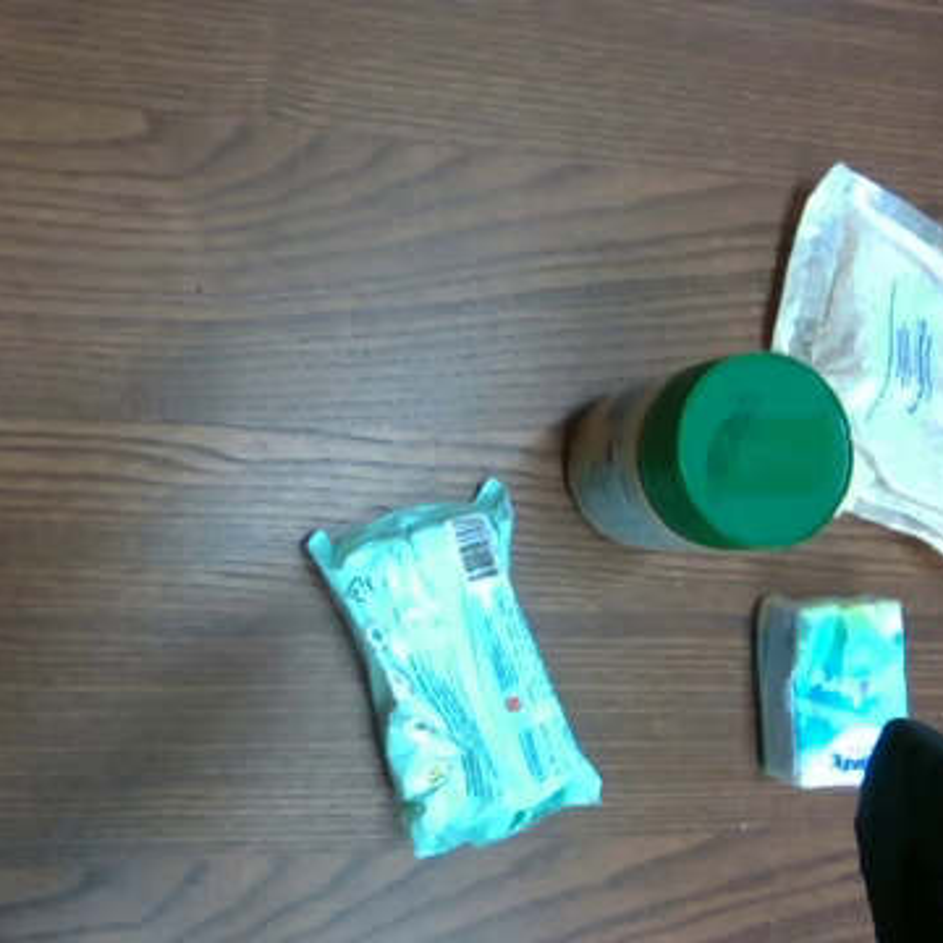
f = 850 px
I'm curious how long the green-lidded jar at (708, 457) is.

approximately 97 mm

